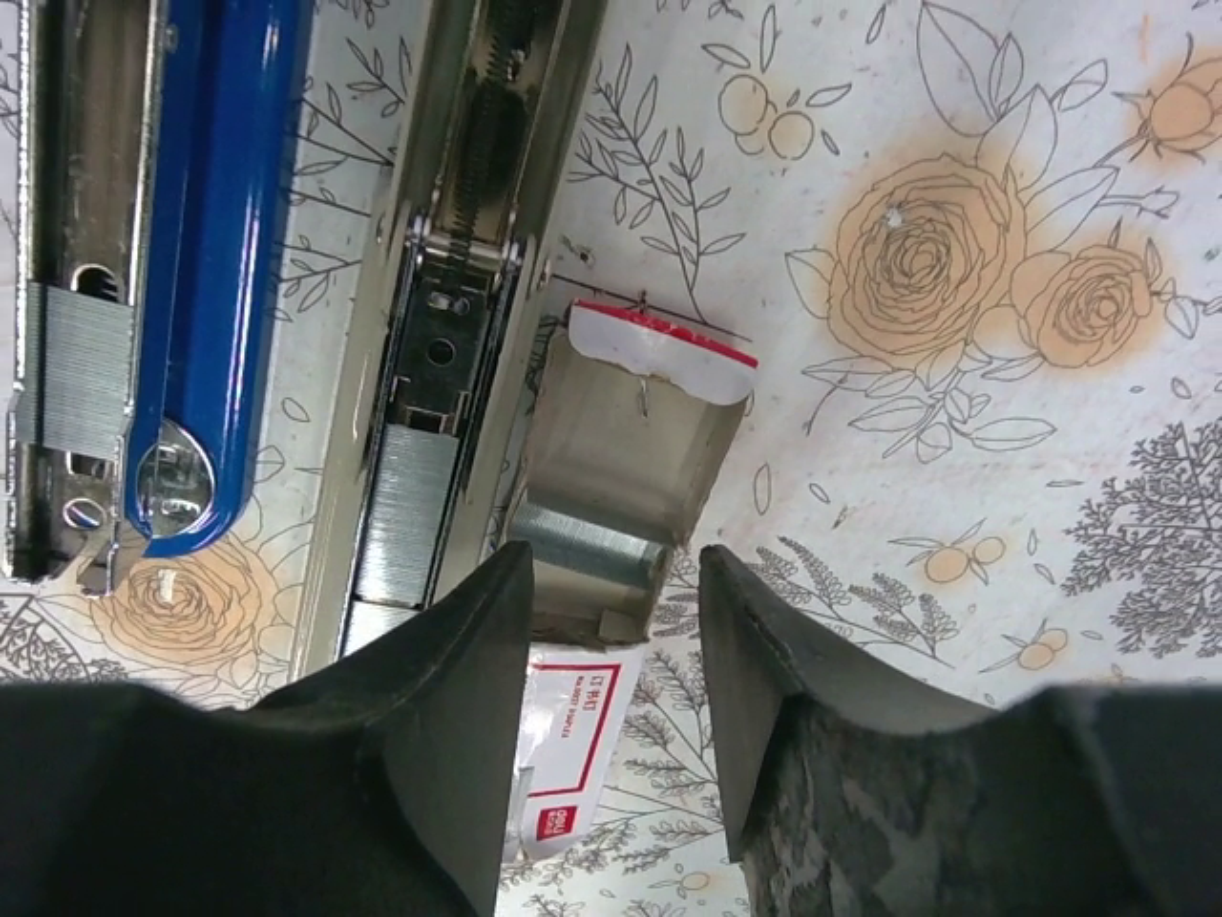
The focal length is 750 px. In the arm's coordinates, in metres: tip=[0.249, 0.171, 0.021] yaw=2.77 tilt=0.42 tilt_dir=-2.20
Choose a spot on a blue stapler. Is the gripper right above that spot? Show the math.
Blue stapler: pixel (210, 268)
Spot straight below the gripper: (608, 528)
Offset right in the image ~ -0.066 m
Offset up in the image ~ 0.058 m
Image right, in the arm's axes = (cos(yaw), sin(yaw)) = (cos(2.77), sin(2.77)) = (-0.932, 0.363)
Image up, in the arm's axes = (-sin(yaw), cos(yaw)) = (-0.363, -0.932)
Move = offset right * image right + offset up * image up = -0.066 * (-0.932, 0.363) + 0.058 * (-0.363, -0.932) = (0.040, -0.078) m
Target = tip + move = (0.249, 0.171) + (0.040, -0.078) = (0.289, 0.093) m
Distance to move = sqrt(0.040**2 + (-0.078)**2) = 0.088 m
Lined up (within 0.02 m)? 0.088 >= 0.02, so no
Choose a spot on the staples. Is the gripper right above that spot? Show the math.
Staples: pixel (589, 545)
Spot straight below the gripper: (608, 528)
Offset right in the image ~ -0.005 m
Offset up in the image ~ -0.004 m
Image right, in the arm's axes = (cos(yaw), sin(yaw)) = (cos(2.77), sin(2.77)) = (-0.932, 0.363)
Image up, in the arm's axes = (-sin(yaw), cos(yaw)) = (-0.363, -0.932)
Move = offset right * image right + offset up * image up = -0.005 * (-0.932, 0.363) + (-0.004) * (-0.363, -0.932) = (0.006, 0.002) m
Target = tip + move = (0.249, 0.171) + (0.006, 0.002) = (0.255, 0.173) m
Distance to move = sqrt(0.006**2 + 0.002**2) = 0.006 m
Lined up (within 0.02 m)? 0.006 < 0.02, so yes
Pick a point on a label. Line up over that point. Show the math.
Label: pixel (564, 765)
Spot straight below the gripper: (608, 528)
Offset right in the image ~ -0.012 m
Offset up in the image ~ -0.060 m
Image right, in the arm's axes = (cos(yaw), sin(yaw)) = (cos(2.77), sin(2.77)) = (-0.932, 0.363)
Image up, in the arm's axes = (-sin(yaw), cos(yaw)) = (-0.363, -0.932)
Move = offset right * image right + offset up * image up = -0.012 * (-0.932, 0.363) + (-0.060) * (-0.363, -0.932) = (0.033, 0.052) m
Target = tip + move = (0.249, 0.171) + (0.033, 0.052) = (0.282, 0.223) m
Distance to move = sqrt(0.033**2 + 0.052**2) = 0.062 m
Lined up before moving (within 0.02 m)? 0.062 >= 0.02, so no
